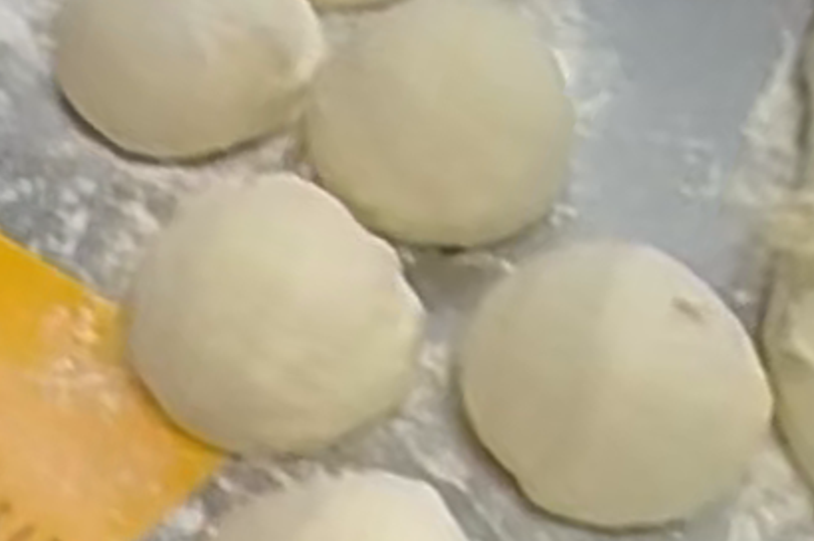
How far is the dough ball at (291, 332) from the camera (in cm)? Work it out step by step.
Endpoints: (123, 315), (425, 315)
True size ≈ 9.4 cm
Size in pixels = 425 - 123 = 302 px
Focal length ≈ 1490 px
Distance = focal length * true size / size in pixels = 1490 * 9.4 / 302 = 46.4 cm
